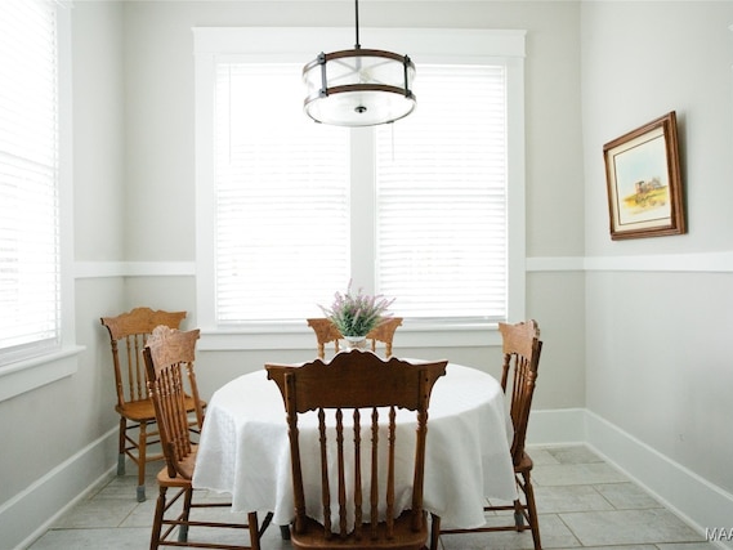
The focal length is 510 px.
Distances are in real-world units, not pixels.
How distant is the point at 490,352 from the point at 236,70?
2.75m

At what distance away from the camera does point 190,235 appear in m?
3.66

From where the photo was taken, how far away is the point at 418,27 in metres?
3.67

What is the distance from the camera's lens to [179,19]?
3.63m

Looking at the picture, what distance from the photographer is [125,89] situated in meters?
3.63

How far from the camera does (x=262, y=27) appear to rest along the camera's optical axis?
3617 millimetres

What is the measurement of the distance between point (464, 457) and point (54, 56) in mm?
3012

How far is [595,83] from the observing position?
3.55 m

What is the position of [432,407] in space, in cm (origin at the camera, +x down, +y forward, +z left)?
(50, 190, -25)

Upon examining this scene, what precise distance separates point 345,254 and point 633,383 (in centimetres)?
208

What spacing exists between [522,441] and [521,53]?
2802 mm

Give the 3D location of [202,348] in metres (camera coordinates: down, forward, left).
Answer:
(0.52, 3.63, 1.16)

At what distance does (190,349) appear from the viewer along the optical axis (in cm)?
238

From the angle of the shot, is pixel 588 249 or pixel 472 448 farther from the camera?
pixel 588 249

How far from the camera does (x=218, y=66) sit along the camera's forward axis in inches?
143

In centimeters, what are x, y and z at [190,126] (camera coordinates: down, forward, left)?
(-106, 364, 126)

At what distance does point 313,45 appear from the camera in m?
3.61

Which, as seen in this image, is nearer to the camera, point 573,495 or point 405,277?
point 573,495

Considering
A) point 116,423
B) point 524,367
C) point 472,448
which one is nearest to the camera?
point 472,448

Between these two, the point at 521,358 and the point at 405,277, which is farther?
the point at 405,277

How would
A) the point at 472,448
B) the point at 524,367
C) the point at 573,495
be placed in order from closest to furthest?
the point at 472,448, the point at 524,367, the point at 573,495

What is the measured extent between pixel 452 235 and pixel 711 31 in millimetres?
1879

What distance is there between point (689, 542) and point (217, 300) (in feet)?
10.2
